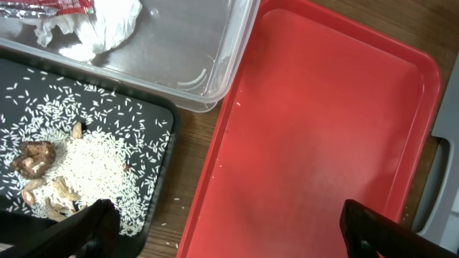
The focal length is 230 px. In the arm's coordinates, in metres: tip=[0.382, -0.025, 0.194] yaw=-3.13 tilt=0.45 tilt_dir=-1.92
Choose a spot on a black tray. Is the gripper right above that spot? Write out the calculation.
Black tray: at (19, 226)
Going straight down, the gripper lands at: (202, 149)
Gap right in the picture ≈ -0.202 m
Gap up in the picture ≈ -0.081 m
Picture right, in the arm's axes = (cos(yaw), sin(yaw)) = (cos(-3.13), sin(-3.13)) = (-1.000, -0.012)
Picture up, in the arm's axes = (-sin(yaw), cos(yaw)) = (0.012, -1.000)
Move = gap right * picture right + gap up * picture up = -0.202 * (-1.000, -0.012) + (-0.081) * (0.012, -1.000) = (0.201, 0.083) m
New position = tip + move = (0.382, -0.025) + (0.201, 0.083) = (0.583, 0.058) m
Length of the move = sqrt(0.201^2 + 0.083^2) = 0.217 m
Lined up (within 0.02 m)? 0.217 >= 0.02, so no
